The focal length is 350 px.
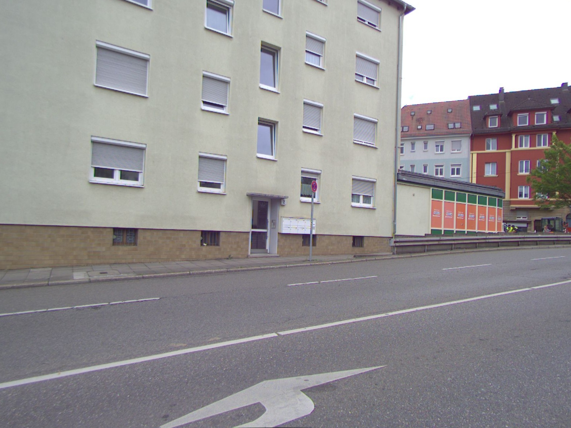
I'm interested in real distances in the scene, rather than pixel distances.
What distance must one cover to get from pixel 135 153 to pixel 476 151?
51.4 m

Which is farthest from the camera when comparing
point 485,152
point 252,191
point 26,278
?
point 485,152

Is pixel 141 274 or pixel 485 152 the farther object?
pixel 485 152

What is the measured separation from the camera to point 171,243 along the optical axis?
1218cm

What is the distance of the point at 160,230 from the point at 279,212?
4879mm

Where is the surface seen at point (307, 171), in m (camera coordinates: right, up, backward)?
(0.93, 1.78, -15.52)

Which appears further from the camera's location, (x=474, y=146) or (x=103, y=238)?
(x=474, y=146)

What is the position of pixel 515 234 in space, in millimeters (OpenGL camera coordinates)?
(13783, -1195, -21376)

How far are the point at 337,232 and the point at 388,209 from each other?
11.7 feet

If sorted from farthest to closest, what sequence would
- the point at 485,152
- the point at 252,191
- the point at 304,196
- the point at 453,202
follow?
the point at 485,152
the point at 453,202
the point at 304,196
the point at 252,191

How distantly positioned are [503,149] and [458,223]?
35.8m

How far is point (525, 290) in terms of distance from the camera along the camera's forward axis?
7439 mm

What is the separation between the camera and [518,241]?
21.6 meters

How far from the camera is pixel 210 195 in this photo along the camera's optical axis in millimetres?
12927

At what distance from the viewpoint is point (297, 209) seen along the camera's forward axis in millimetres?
15085

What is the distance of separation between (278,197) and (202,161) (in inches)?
135

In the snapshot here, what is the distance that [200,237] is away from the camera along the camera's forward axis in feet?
42.3

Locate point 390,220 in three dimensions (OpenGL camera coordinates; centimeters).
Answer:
(539, -34, -1826)

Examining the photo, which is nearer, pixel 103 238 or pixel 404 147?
pixel 103 238

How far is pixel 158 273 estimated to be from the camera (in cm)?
972

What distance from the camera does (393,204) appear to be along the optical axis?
18.4 metres

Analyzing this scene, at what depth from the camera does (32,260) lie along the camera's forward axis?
32.7 feet

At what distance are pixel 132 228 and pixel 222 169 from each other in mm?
3800
